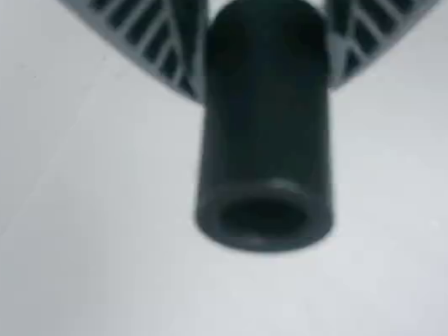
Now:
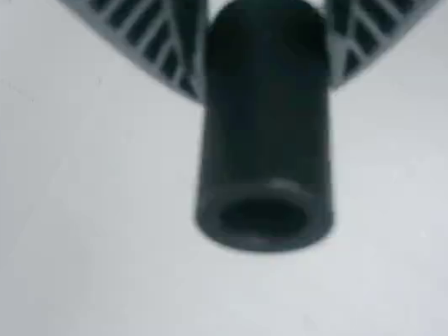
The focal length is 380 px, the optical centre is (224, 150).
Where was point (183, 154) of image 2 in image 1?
[182, 159]
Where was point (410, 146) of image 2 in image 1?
[415, 156]
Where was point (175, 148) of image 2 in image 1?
[174, 153]
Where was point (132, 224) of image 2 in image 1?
[128, 230]
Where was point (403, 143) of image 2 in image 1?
[408, 153]
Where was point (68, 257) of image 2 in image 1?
[62, 262]
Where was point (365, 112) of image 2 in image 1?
[370, 121]
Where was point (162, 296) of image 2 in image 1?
[157, 303]
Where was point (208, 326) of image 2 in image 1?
[203, 334]
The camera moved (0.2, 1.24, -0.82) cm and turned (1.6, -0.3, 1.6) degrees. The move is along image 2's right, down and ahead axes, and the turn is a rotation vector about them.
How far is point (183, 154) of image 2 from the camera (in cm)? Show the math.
Match in image 1: (182, 159)
Lens distortion: small
Without the rotation = (182, 159) rotated by (-1.6, 0.3, -1.6) degrees = (184, 171)
Shift in y = 171 - 154 = 17 px
Pixels from centre = 171 - 150 = 21 px
Depth = (focal length · move down - pixels from centre · move ahead) / shift = (380 · 1.24 - 21 · (-0.82)) / 17 = (471.2 - (-17.22)) / 17 = 488.42 / 17 = 28.7 cm
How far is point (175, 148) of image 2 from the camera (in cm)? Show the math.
Match in image 1: (174, 153)
Lens distortion: small
Without the rotation = (174, 153) rotated by (-1.6, 0.3, -1.6) degrees = (176, 165)
Shift in y = 165 - 148 = 17 px
Pixels from centre = 165 - 150 = 15 px
Depth = (focal length · move down - pixels from centre · move ahead) / shift = (380 · 1.24 - 15 · (-0.82)) / 17 = (471.2 - (-12.3)) / 17 = 483.5 / 17 = 28.4 cm
